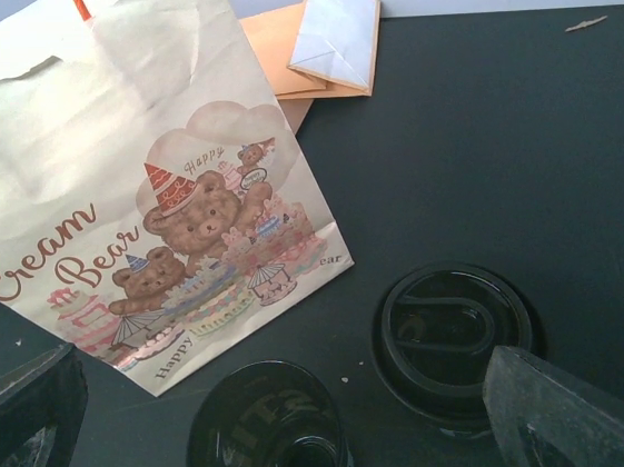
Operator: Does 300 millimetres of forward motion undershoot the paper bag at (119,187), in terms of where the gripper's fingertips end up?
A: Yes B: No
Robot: B: No
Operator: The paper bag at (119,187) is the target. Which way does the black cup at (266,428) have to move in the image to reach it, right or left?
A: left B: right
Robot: A: left
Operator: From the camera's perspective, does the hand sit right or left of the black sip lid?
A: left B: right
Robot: A: left
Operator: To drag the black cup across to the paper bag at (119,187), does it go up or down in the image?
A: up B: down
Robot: A: up
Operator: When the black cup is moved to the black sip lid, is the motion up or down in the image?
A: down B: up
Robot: B: up
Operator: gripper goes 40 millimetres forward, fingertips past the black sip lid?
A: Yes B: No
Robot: B: No
